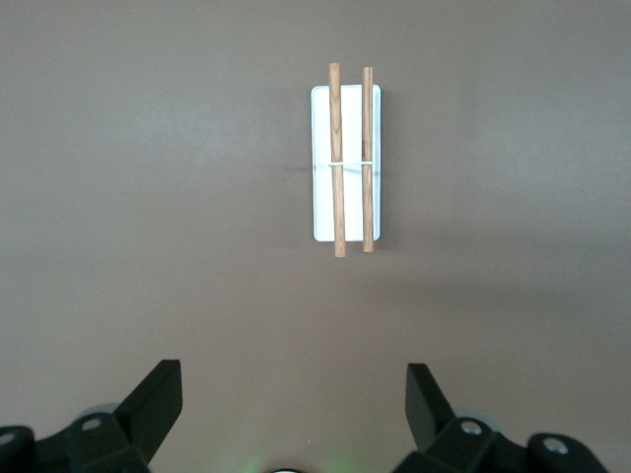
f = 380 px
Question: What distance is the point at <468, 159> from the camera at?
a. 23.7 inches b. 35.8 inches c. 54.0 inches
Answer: a

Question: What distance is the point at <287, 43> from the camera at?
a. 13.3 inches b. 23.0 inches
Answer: b

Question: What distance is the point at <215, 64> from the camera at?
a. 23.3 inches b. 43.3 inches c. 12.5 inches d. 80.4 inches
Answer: a

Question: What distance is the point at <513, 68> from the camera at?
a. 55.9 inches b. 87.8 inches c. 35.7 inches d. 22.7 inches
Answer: d

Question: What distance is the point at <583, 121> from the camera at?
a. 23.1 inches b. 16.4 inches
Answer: a

